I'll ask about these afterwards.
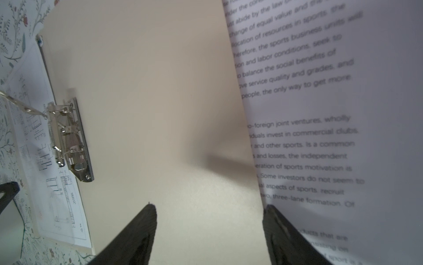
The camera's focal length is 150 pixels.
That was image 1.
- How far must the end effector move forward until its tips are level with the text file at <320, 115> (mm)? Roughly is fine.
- 16 millimeters
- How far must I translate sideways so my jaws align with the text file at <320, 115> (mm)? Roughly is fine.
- right: 64 millimeters
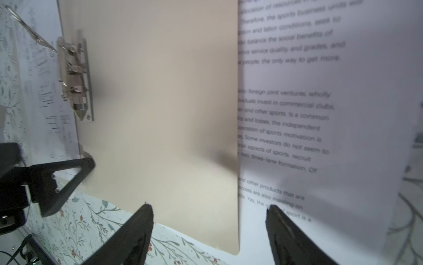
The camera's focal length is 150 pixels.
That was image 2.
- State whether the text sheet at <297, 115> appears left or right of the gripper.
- right
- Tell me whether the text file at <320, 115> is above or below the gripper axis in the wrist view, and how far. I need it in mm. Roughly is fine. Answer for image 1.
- up: 56 millimeters
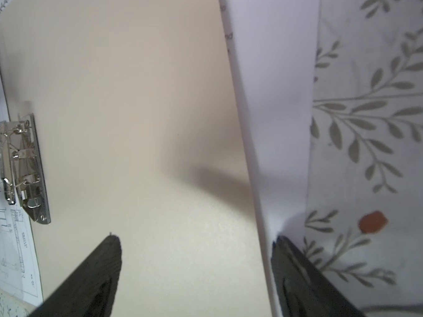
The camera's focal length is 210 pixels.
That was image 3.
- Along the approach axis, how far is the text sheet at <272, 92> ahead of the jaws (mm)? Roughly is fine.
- 29 millimeters
